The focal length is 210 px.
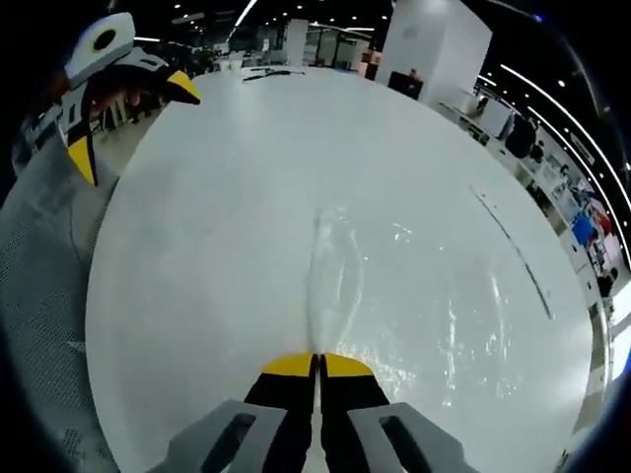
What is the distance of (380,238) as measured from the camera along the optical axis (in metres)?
0.188

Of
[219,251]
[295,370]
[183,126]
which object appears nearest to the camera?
[295,370]

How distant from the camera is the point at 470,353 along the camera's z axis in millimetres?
133

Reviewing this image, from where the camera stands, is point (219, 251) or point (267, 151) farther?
point (267, 151)

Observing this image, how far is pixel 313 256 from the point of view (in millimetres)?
166

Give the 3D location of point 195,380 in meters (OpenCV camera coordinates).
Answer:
(-0.079, 0.084, 0.099)

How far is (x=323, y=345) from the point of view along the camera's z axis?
5.07 inches

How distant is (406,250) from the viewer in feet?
0.607

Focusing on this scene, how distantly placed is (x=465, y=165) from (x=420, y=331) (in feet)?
1.495

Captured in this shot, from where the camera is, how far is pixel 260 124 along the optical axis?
0.983ft

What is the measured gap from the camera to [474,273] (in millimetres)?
185

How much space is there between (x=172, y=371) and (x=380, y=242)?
0.201 metres

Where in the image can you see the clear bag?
(393, 296)

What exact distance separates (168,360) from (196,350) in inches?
1.01

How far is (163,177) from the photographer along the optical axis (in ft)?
0.650

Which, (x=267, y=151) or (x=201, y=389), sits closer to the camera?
(x=201, y=389)

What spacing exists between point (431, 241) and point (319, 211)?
0.403 ft

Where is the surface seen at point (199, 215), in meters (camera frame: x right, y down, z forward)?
(-0.111, -0.036, 0.173)

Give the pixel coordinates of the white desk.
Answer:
(216, 196)
